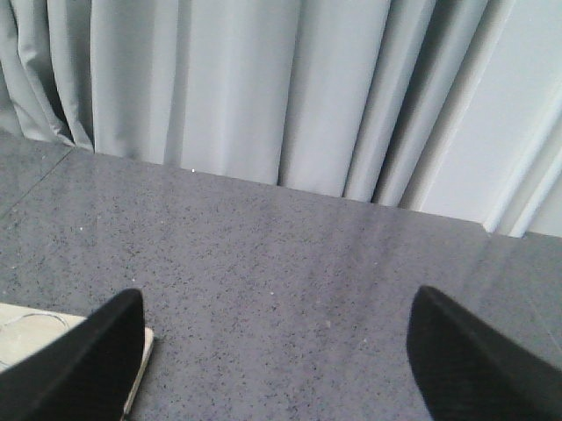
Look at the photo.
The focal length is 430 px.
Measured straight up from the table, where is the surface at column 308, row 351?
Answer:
0.000 metres
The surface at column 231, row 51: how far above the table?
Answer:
0.195 metres
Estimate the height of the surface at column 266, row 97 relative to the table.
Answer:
0.144 metres
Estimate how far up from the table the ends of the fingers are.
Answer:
0.260 metres
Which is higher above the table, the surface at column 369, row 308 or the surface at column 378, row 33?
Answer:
the surface at column 378, row 33
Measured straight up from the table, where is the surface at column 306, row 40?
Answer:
0.227 metres
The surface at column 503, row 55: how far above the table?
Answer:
0.264 metres
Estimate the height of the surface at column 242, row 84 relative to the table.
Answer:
0.156 metres
